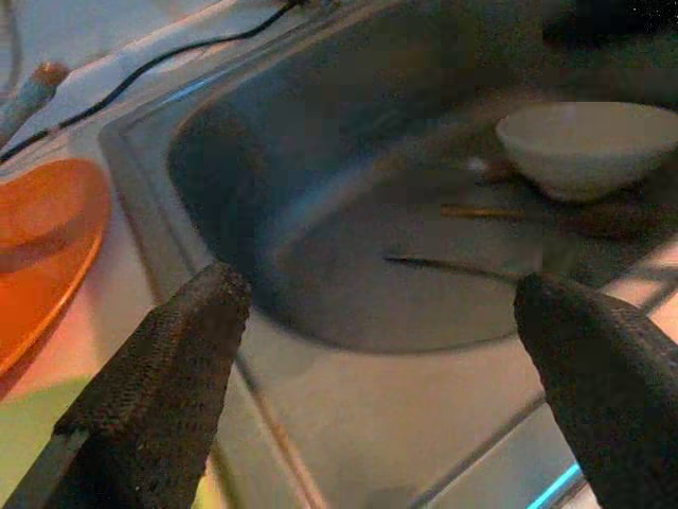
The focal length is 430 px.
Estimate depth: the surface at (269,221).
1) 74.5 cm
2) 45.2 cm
2
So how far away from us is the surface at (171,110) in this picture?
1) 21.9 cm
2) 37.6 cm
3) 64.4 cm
2
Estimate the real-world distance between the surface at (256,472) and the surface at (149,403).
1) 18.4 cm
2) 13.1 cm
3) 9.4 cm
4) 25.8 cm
3
